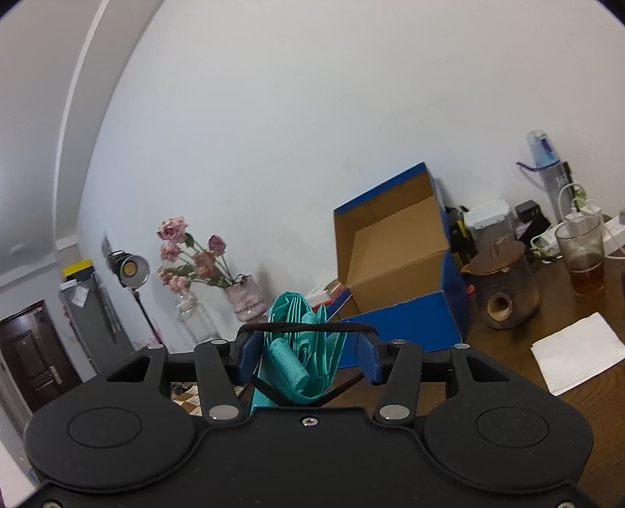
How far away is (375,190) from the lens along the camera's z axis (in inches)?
28.83

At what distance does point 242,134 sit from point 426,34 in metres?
0.694

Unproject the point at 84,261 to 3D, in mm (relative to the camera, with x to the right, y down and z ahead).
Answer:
(-2633, 29, 2650)

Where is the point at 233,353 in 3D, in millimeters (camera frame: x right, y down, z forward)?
(-26, 32, 93)

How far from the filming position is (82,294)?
2.436 m

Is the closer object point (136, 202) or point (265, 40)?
point (265, 40)

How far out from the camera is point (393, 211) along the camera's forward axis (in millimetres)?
744

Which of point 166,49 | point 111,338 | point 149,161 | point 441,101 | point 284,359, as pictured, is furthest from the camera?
point 111,338

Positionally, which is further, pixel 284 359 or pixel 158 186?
pixel 158 186

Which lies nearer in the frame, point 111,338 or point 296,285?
point 296,285

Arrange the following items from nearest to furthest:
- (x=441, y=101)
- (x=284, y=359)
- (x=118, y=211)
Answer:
(x=284, y=359)
(x=441, y=101)
(x=118, y=211)

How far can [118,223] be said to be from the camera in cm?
182.7

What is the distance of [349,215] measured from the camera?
80.0cm

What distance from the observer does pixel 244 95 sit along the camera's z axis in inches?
34.95

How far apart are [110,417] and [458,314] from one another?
0.457 meters

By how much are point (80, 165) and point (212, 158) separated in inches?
76.54

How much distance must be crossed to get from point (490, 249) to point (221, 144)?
38.59 inches

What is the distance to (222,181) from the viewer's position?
107.7 centimetres

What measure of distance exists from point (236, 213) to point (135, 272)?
2.454 feet

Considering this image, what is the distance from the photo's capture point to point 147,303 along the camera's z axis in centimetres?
195.4

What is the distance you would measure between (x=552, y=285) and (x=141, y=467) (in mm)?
537

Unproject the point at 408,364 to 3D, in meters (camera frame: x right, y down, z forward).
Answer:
(0.029, 0.031, 0.079)

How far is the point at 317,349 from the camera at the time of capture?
5.24 inches
